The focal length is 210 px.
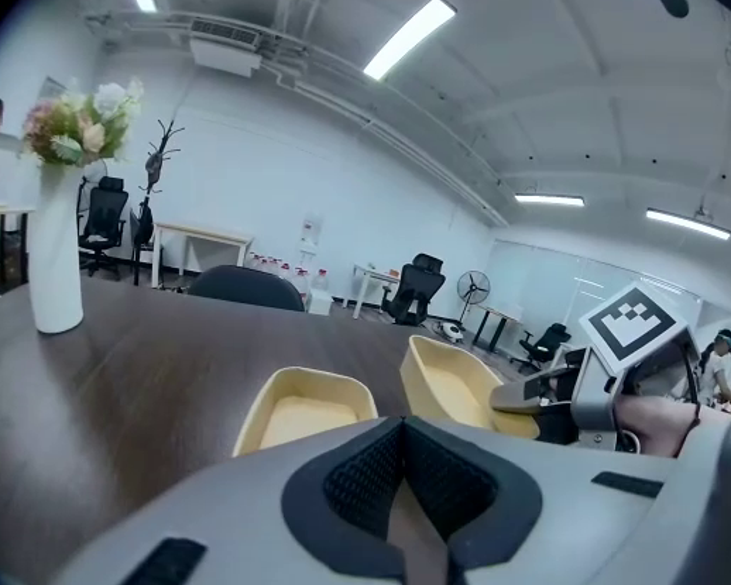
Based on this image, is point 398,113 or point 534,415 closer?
point 534,415

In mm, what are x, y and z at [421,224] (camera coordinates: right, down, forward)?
(988, -1250, 3731)

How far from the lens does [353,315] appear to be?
3.059 meters

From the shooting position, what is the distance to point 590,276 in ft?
8.219

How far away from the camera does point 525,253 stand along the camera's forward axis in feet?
12.170

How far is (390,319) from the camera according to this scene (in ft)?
11.040

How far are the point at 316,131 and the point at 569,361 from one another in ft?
11.781

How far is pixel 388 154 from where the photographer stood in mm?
3171

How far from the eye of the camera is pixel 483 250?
449.4 centimetres

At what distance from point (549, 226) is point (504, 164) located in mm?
1564

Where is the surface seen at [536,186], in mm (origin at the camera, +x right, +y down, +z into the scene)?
(3319, -2229, 3256)

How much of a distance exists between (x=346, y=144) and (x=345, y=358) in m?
3.427

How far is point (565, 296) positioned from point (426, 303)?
2.889 meters

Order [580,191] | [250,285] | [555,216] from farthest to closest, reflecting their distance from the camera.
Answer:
[555,216]
[580,191]
[250,285]

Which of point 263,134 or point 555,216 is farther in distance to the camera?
point 555,216

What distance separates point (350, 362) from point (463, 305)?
4838 millimetres

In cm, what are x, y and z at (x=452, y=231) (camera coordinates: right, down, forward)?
(172.4, -126.2, 404.0)

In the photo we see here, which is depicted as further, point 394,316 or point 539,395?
point 394,316

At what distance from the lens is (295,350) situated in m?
0.377

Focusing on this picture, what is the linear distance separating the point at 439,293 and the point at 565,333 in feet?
8.206

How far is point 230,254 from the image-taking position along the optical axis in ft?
9.033

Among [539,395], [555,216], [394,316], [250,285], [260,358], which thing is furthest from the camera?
[555,216]

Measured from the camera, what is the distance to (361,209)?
3249mm
